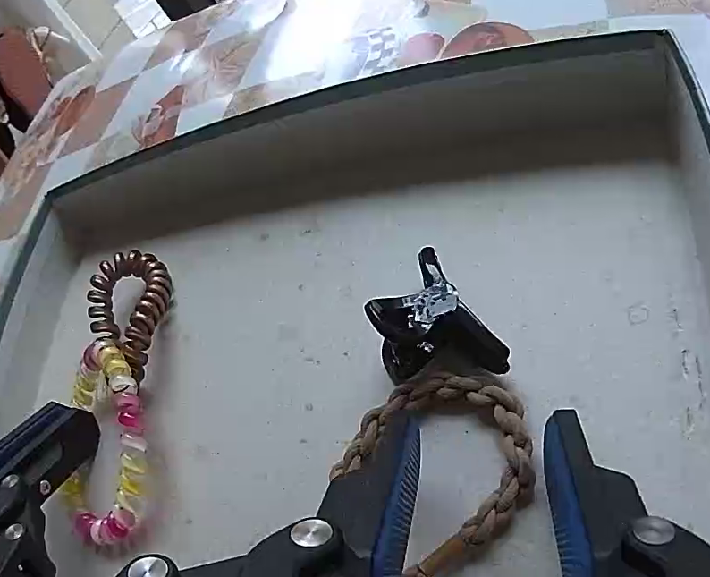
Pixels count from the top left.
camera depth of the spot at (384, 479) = 10 cm
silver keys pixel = not in this picture
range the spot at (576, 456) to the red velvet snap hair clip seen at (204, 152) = red velvet snap hair clip not found
